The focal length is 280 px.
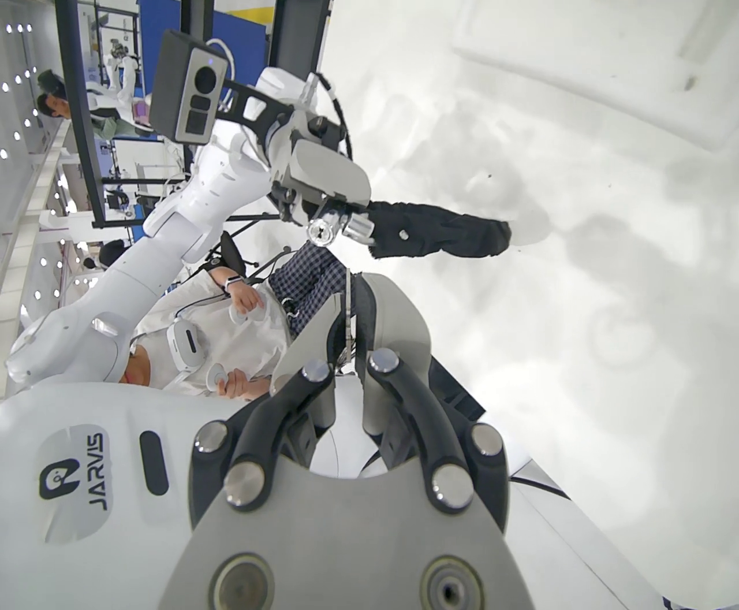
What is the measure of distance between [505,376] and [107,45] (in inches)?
210.49

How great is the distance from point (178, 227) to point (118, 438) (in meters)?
0.33

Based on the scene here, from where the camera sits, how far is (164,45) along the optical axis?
16.5cm

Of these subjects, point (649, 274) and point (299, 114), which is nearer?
point (299, 114)

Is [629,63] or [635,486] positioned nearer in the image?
[629,63]

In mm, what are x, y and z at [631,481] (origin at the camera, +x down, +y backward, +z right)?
(225, -294, 325)

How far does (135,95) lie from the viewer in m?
2.10

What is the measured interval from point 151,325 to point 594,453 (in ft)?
3.47

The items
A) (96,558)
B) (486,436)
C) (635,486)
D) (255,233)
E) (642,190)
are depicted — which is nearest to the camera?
(486,436)

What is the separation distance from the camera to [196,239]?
47.5 cm

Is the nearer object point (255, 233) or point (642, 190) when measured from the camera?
point (642, 190)

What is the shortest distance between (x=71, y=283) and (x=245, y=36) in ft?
16.23

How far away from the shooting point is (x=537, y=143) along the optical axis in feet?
1.03

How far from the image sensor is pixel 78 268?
4.21 m

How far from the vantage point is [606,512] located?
0.32 metres

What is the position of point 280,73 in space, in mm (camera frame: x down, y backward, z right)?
(-256, -310, -94)

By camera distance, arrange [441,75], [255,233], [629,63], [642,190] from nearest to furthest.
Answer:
[629,63]
[642,190]
[441,75]
[255,233]

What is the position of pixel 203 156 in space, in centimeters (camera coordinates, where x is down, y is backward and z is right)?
(-19.4, -38.3, -22.4)

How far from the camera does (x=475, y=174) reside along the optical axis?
37.7 centimetres

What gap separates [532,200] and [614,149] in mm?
92

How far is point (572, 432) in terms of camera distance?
0.34m

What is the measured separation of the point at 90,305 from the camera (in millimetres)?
396

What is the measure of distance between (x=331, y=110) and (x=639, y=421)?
2.355 feet
